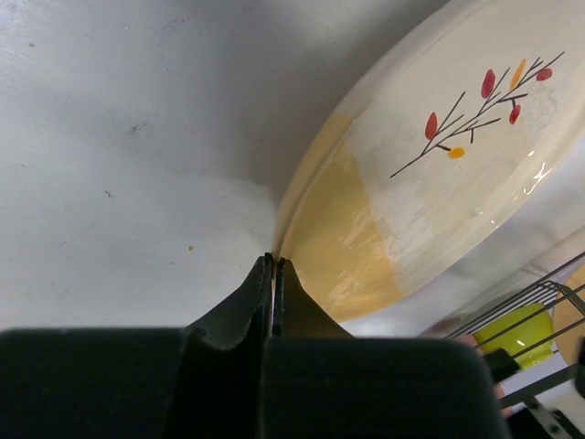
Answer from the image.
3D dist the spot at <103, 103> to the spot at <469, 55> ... 141 millimetres
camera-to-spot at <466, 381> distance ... 31 millimetres
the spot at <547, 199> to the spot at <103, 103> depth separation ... 176 millimetres
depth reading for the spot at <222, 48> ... 118 millimetres
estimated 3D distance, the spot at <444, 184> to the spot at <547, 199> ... 158 millimetres
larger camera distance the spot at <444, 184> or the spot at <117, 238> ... The spot at <444, 184>
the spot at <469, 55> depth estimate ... 145 millimetres
